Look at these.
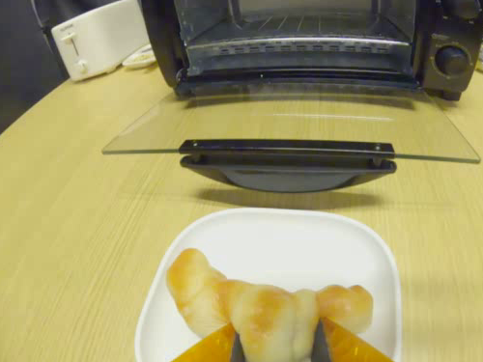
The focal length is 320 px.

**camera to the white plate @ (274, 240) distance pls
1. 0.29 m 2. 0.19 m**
2.

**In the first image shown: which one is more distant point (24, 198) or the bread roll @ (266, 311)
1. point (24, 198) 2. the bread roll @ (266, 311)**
1.

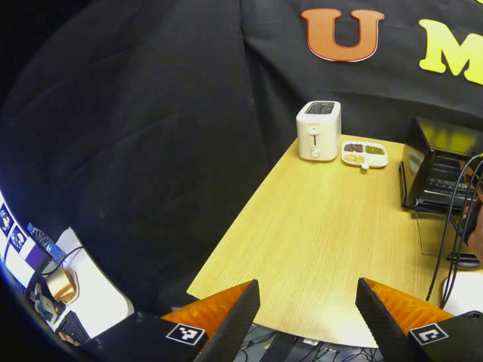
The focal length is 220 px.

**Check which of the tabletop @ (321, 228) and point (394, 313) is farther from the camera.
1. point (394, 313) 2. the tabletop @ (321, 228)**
2.

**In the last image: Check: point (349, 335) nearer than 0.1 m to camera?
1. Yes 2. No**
2.

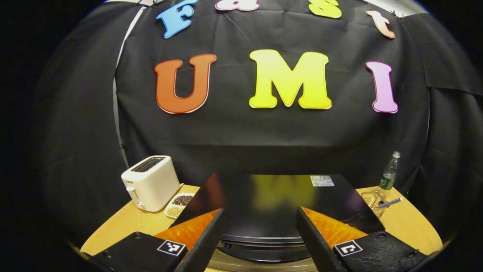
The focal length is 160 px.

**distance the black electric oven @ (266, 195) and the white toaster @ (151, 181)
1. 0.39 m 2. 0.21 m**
1.

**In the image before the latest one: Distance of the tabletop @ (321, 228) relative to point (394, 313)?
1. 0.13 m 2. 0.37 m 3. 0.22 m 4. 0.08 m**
2.

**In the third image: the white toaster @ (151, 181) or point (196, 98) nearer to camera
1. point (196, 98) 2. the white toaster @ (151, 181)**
2.

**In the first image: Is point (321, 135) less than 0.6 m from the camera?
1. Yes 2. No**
1.

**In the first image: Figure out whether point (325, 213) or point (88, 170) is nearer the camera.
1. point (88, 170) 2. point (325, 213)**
2.

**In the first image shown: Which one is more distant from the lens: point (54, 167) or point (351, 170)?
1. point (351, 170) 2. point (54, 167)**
2.

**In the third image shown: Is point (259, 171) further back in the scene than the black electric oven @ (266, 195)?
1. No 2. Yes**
2.

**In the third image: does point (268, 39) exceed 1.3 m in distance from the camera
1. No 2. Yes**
1.

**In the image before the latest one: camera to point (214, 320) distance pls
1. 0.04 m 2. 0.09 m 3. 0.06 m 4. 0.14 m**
2.

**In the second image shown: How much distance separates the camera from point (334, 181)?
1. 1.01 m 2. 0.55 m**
2.

